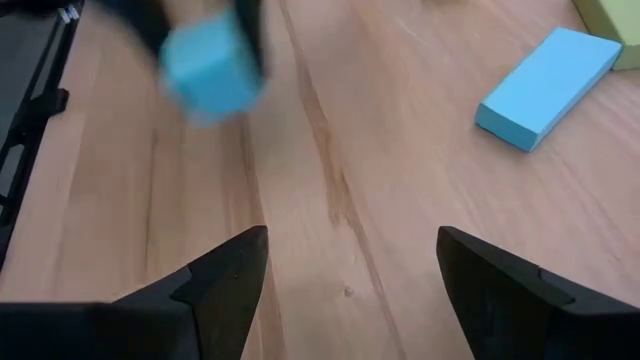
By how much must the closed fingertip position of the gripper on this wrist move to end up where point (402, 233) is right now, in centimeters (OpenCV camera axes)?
(2.6, 0.5, 3.8)

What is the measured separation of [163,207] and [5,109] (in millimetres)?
249

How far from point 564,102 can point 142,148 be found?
0.249m

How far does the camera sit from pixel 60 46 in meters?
0.351

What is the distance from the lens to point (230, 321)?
2.97 inches

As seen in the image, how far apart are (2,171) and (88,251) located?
0.465 ft

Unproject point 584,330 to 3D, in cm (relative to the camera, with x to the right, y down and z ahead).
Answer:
(4.3, 2.4, 5.3)

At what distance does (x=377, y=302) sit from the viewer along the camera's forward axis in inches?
5.36

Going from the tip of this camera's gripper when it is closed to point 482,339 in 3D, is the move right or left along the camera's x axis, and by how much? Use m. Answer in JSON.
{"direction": "right", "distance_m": 0.030}

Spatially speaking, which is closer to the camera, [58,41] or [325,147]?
[325,147]

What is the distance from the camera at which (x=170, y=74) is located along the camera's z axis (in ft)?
0.426

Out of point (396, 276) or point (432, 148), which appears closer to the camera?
point (396, 276)

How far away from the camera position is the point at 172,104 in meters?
0.243

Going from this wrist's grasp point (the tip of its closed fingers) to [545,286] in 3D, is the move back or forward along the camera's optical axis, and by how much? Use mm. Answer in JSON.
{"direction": "back", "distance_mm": 45}

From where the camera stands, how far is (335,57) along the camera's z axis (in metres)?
0.215

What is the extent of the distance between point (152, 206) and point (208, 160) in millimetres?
44

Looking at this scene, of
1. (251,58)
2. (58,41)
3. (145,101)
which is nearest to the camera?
(251,58)

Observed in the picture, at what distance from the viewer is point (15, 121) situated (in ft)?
0.963

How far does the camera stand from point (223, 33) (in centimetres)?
13.2

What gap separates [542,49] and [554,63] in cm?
1.1

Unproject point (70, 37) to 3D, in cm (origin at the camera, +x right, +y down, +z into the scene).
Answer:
(-27.8, -15.9, 35.6)

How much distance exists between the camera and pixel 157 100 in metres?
0.251

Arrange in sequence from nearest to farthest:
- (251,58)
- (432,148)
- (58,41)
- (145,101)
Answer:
(251,58)
(432,148)
(145,101)
(58,41)

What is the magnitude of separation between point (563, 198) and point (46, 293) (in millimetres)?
277

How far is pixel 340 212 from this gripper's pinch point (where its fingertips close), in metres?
0.052

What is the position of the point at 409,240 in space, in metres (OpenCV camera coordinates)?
(0.039, 0.026, 0.144)
